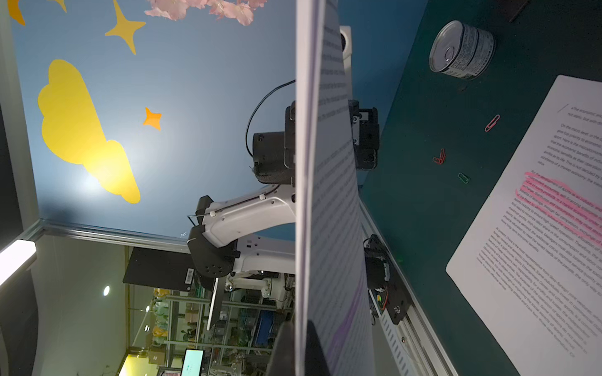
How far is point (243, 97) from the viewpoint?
2.461 ft

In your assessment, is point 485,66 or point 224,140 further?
point 224,140

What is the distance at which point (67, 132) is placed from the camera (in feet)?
2.428

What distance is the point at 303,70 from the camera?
2.59 inches

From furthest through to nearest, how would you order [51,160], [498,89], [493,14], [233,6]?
[51,160] → [493,14] → [498,89] → [233,6]

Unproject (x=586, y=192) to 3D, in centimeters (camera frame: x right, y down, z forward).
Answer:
(30.0, 0.5, 30.5)

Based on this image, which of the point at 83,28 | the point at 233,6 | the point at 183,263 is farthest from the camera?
the point at 183,263

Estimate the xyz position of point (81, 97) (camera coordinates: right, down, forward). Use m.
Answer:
(-0.576, -0.220, 0.706)

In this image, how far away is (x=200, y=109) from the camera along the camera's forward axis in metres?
0.752

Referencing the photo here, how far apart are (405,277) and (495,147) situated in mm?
290

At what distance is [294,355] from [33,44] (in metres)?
0.931

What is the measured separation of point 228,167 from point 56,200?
532 millimetres

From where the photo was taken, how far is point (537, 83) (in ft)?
1.227

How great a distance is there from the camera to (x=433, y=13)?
633mm

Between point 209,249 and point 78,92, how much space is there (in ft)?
1.866

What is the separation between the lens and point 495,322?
1.246 ft

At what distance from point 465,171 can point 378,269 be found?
0.871 ft

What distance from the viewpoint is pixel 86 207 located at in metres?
0.843

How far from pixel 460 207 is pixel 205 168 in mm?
659

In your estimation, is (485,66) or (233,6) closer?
(233,6)

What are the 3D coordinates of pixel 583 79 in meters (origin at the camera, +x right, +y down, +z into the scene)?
(0.317, -0.114, 0.323)

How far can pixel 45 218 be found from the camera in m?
0.843
